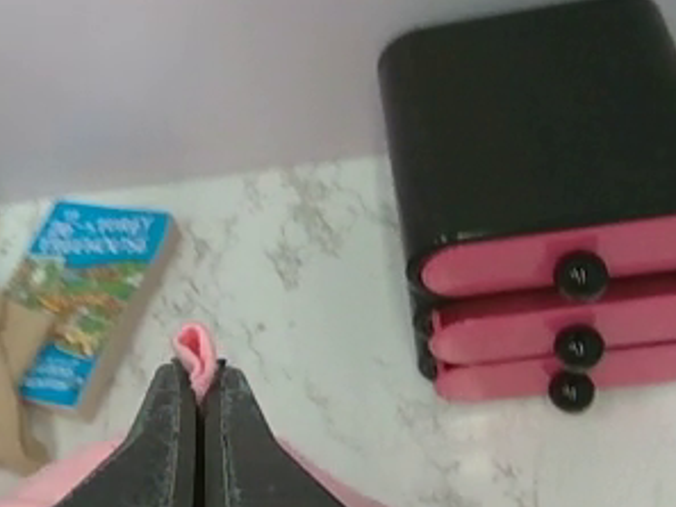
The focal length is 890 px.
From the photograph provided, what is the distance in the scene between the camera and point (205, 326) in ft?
2.42

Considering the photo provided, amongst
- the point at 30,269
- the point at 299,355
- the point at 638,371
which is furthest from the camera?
the point at 30,269

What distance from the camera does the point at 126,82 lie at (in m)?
0.73

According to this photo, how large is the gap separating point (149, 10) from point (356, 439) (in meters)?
0.36

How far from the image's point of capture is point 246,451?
0.10 metres

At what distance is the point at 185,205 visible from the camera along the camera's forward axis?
820 mm

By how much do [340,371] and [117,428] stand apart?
0.18 m

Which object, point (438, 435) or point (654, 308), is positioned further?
point (438, 435)

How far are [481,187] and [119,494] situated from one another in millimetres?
479

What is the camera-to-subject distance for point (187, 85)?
0.74 m

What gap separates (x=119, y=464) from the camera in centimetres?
9.7

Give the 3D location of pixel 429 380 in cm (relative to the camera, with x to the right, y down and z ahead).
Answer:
(6.6, 9.6, 68.3)

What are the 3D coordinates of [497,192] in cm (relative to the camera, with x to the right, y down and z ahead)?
(9.3, -3.6, 54.8)

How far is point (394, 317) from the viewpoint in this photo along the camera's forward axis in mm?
720

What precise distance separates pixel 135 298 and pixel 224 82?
0.20m

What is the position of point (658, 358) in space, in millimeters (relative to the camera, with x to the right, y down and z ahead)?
(210, 70, 623)

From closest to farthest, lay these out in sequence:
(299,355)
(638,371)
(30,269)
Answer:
(638,371) → (299,355) → (30,269)

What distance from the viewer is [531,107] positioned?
1.916 ft

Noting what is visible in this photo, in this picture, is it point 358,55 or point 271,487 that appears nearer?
point 271,487

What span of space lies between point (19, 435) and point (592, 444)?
41.8cm

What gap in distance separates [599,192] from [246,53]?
312 millimetres

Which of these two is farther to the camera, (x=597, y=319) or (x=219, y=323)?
(x=219, y=323)

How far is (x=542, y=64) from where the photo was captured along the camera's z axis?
0.60 m
